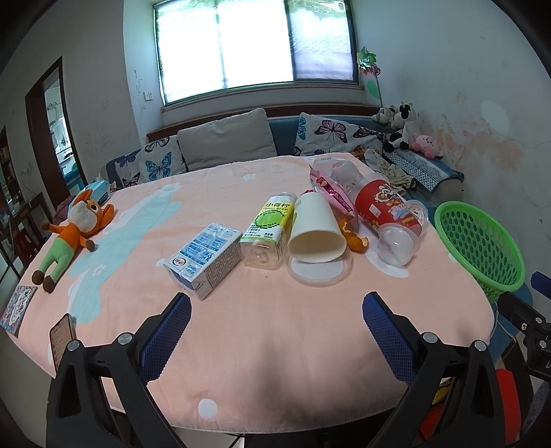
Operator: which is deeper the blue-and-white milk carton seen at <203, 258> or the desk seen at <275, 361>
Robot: The blue-and-white milk carton.
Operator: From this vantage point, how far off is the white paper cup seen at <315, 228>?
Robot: Around 0.244 m.
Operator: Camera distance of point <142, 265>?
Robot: Around 0.323 m.
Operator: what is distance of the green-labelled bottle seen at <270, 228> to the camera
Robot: Around 0.293 m.
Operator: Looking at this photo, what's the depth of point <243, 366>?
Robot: Around 0.184 m.
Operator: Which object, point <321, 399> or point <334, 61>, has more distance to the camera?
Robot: Point <334, 61>.
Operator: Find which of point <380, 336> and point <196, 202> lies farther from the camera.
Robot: Point <196, 202>.
